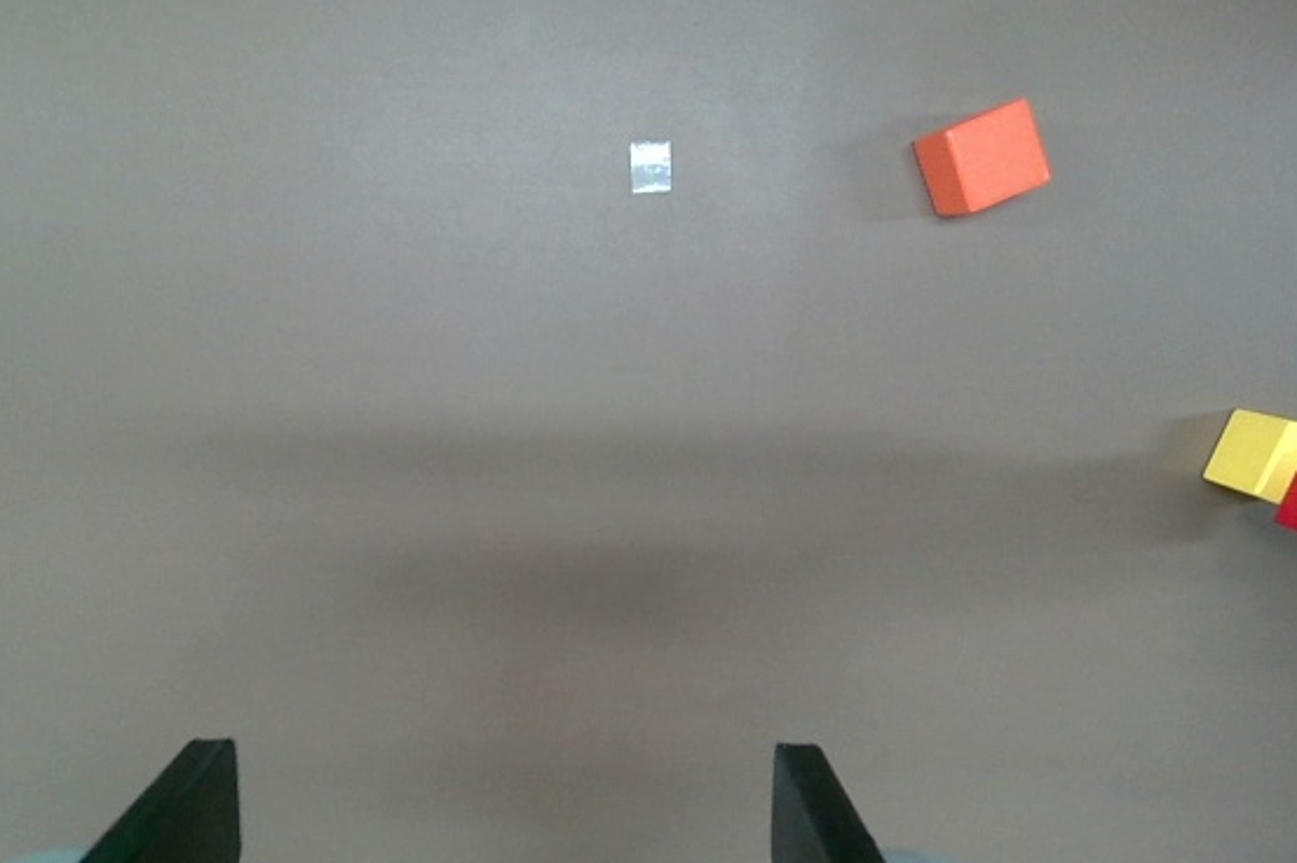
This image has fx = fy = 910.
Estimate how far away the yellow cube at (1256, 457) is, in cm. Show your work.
Physical span ≈ 5.1 cm
Edge pixels: (1245, 493), (1271, 415)
Span in the image = √((1271 - 1245)² + (493 - 415)²) = 82 px
Depth = focal length · physical span / span in the image = 910 · 5.1 / 82 = 56.6 cm
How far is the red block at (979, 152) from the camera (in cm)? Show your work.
Physical span ≈ 4.9 cm
Edge pixels: (968, 120), (998, 201)
Span in the image = √((998 - 968)² + (201 - 120)²) = 86 px
Depth = focal length · physical span / span in the image = 910 · 4.9 / 86 = 51.8 cm
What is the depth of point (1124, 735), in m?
0.624
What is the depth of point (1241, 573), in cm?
60.5
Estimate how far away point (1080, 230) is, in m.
0.565
